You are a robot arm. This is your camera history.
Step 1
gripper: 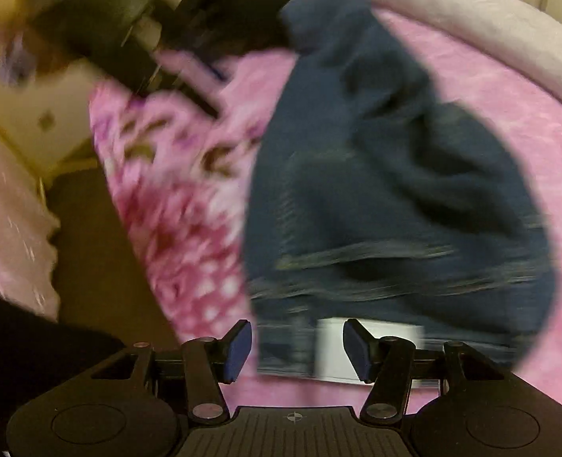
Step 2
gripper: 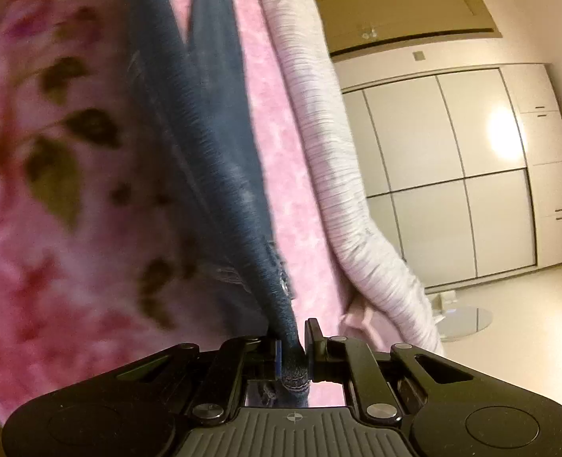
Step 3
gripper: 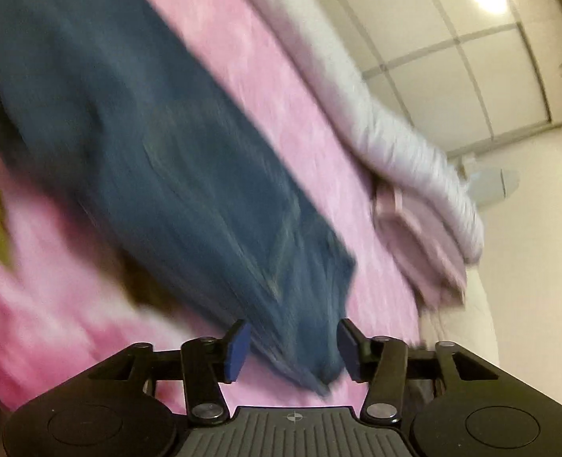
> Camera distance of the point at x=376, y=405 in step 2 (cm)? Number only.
5.7
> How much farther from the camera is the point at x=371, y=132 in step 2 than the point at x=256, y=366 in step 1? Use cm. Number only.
190.6
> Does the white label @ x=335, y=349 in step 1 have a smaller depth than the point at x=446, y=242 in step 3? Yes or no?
yes
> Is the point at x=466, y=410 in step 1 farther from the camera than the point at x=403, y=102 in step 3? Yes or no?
no
